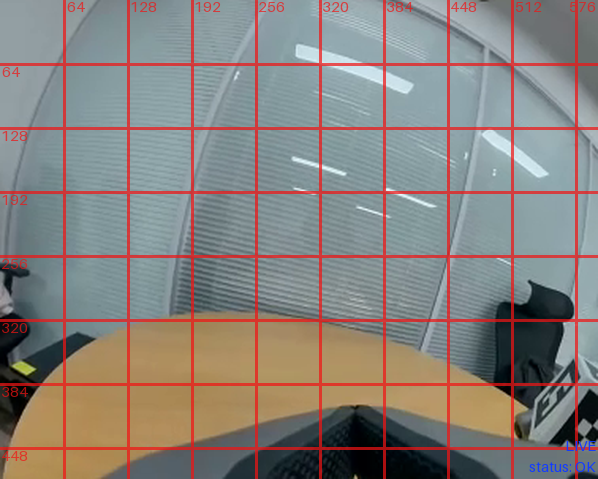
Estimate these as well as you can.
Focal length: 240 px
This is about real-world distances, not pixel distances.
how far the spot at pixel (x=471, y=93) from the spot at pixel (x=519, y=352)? 132.2 centimetres
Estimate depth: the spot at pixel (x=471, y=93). 94.2 centimetres
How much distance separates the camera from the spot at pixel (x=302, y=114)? 93.2 centimetres
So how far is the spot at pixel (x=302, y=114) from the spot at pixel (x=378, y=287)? 74.7 centimetres
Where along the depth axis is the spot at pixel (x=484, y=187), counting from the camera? 91.7 centimetres
